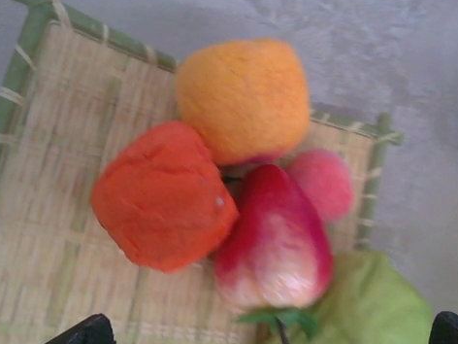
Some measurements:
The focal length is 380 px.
If motion from the red fruit seen at 165,199's position to the green fruit seen at 348,326's position continued one more equal step, would it end up to the left or right of the green fruit seen at 348,326?
Options: left | right
right
Should a gripper that must stay clear of the orange fruit seen at 243,98 avoid moving left from the red fruit seen at 165,199, as seen by the camera?
Options: no | yes
no
For a loop over y counting down from height-1 in top-left-origin pixel coordinates, which is reached first, the orange fruit seen at 243,98 or the red fruit seen at 165,199?
Options: the red fruit | the orange fruit
the red fruit
If the robot exchanged the positions of the orange fruit seen at 243,98 and the green fruit seen at 348,326, would the green fruit seen at 348,326 appear on the right or left of the orange fruit seen at 243,98?
Options: right | left
left
